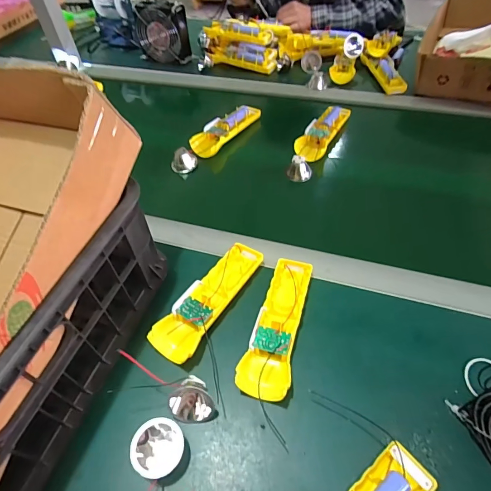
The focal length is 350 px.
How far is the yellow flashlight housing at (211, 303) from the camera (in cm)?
41.4
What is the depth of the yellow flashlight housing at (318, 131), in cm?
62.5
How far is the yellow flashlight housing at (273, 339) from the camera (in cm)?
38.7
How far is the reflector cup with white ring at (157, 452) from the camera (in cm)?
31.6
